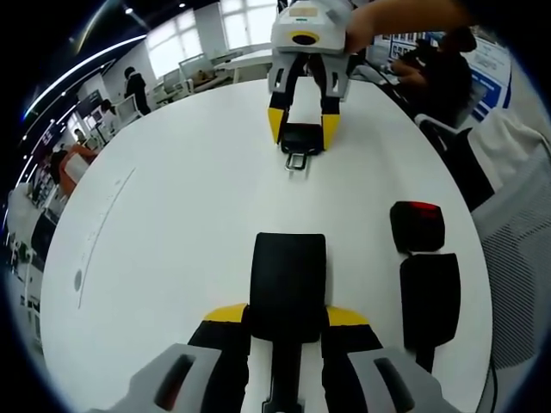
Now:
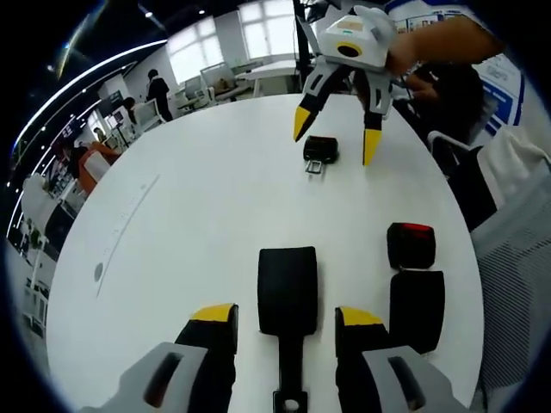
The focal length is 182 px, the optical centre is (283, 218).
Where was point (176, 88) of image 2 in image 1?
[155, 82]
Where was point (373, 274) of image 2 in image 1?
[378, 260]
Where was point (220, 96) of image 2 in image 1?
[199, 88]
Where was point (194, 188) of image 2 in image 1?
[170, 178]
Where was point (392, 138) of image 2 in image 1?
[382, 118]
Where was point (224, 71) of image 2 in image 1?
[203, 63]
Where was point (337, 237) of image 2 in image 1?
[334, 221]
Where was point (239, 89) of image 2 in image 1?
[218, 79]
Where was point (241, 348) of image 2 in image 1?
hidden
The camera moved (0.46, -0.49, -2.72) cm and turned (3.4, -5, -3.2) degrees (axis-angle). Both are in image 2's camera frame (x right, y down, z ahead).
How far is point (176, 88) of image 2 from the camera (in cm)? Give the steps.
Same point in image 1: (155, 82)
Lens distortion: too large to triangulate
Depth by eye ≈ 327.8 cm
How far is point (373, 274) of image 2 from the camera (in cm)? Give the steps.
Same point in image 1: (378, 260)
Lens distortion: too large to triangulate
Depth by eye ≈ 15.7 cm
